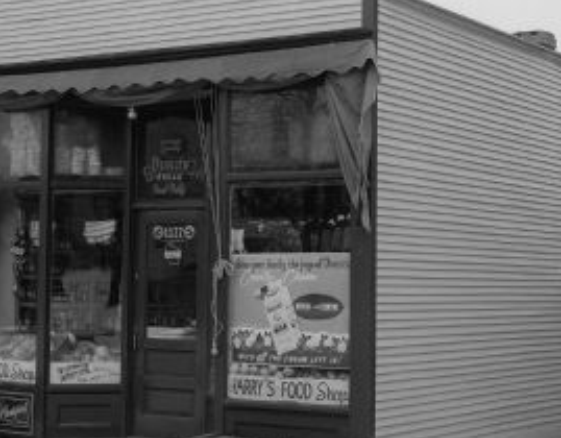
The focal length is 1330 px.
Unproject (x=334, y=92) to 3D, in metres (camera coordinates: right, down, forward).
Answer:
(0.48, -1.11, 11.73)

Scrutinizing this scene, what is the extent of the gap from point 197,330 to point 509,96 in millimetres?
4414

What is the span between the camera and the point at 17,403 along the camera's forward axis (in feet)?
45.7

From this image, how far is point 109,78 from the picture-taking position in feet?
43.1

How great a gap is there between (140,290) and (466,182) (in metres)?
3.50

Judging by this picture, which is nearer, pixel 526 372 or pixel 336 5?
pixel 336 5

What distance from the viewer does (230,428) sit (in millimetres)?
12401

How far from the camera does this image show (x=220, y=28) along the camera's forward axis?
1274cm

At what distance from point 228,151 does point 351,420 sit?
2.78 meters

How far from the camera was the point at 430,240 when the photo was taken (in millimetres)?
12911

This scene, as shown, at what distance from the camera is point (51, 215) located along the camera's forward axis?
13.9 metres

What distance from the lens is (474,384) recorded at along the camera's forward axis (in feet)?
45.2

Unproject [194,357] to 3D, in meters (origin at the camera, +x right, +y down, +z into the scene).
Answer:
(-0.84, 1.36, 13.24)

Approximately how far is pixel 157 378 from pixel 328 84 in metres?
3.70

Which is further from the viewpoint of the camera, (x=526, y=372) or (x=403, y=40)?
(x=526, y=372)

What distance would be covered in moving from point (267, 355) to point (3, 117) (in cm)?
427

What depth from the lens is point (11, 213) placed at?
14.6 meters

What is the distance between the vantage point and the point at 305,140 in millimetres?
12268

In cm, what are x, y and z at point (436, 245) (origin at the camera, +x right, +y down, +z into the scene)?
(152, 25, 1303)

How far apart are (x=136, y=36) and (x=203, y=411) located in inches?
148

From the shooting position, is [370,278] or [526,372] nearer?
[370,278]
